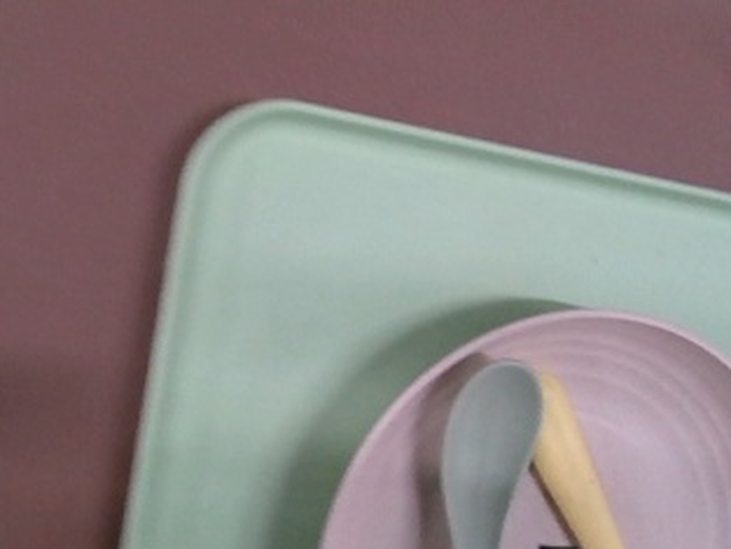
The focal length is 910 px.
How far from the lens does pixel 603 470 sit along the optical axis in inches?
13.31

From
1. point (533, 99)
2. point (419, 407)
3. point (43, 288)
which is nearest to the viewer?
point (43, 288)

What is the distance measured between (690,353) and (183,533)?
0.625ft

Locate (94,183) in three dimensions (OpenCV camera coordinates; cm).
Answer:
(-8.9, -3.0, 29.2)

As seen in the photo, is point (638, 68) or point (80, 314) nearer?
point (80, 314)

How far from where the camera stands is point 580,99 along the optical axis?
1.125ft

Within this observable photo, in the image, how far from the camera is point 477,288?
1.092 feet

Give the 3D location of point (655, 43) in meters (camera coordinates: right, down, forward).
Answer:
(0.111, -0.089, 0.351)

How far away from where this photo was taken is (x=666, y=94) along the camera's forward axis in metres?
0.354

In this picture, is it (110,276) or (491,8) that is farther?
(491,8)

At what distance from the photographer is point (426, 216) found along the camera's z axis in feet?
1.066

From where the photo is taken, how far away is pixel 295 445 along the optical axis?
0.315m

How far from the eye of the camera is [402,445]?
31.3cm

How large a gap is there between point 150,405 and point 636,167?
0.202m

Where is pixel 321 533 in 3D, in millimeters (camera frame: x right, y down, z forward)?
(-16, 91, 319)

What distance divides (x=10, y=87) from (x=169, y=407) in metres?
0.116

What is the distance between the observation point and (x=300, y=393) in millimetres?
315

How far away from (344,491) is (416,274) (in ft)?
0.263

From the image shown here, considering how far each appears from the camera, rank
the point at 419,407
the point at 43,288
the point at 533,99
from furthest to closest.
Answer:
the point at 533,99
the point at 419,407
the point at 43,288

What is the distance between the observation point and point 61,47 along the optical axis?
286mm

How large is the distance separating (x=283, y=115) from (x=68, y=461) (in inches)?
5.34

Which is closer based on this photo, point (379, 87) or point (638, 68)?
point (379, 87)

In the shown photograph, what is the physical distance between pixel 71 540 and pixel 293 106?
16.3cm
